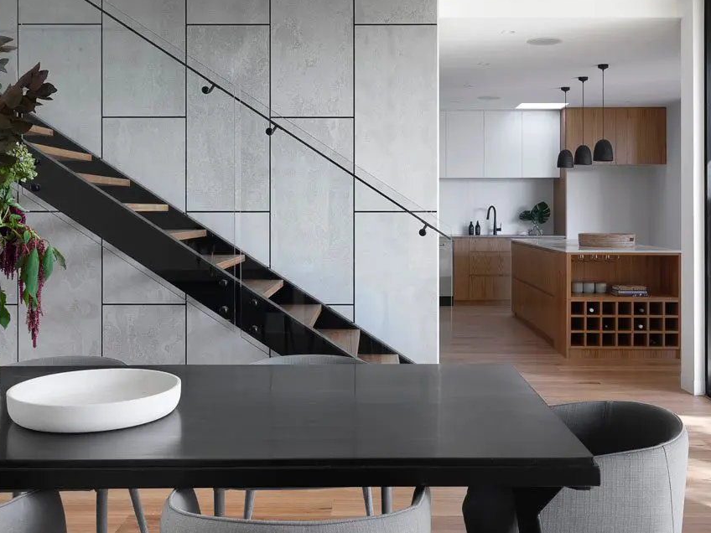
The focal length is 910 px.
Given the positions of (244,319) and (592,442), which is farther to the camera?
(244,319)

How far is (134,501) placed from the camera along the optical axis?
10.0 ft

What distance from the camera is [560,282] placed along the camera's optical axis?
25.7ft

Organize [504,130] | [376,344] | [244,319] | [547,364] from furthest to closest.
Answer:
[504,130]
[547,364]
[376,344]
[244,319]

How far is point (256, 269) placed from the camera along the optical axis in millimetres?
5722

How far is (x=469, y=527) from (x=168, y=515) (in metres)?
0.94

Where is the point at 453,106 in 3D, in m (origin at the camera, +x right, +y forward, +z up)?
(1.26, 11.67, 2.04)

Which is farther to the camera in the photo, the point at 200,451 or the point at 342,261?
the point at 342,261

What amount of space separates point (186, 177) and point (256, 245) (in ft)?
1.99

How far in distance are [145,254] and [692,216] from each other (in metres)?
3.61

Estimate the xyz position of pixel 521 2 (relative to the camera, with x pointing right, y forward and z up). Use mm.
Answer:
(1146, 6268, 1821)

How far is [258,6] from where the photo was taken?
5867 mm

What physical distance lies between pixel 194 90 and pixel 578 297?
376cm

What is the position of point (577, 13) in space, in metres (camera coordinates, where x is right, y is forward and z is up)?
(1.54, 6.28, 1.75)

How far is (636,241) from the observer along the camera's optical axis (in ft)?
39.5

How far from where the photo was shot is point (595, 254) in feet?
25.0

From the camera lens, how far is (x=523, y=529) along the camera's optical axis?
1.76 metres

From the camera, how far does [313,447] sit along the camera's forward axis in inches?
64.3

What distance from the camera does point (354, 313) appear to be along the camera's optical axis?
19.3 feet

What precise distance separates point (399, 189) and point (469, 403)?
3958 mm

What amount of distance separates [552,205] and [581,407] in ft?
34.3

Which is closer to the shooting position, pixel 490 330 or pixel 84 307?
pixel 84 307

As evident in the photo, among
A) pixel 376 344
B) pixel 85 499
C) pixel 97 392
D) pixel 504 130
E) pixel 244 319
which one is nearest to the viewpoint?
pixel 97 392
